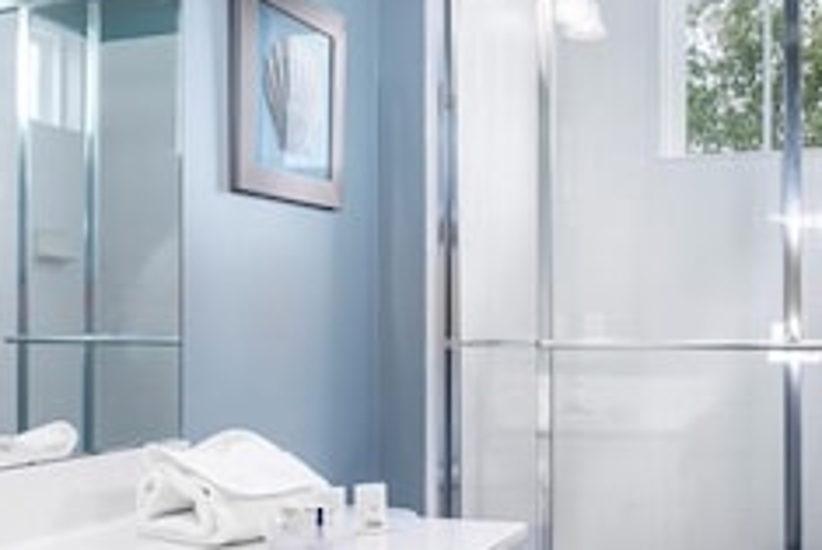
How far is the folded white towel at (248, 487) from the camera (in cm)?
147.8
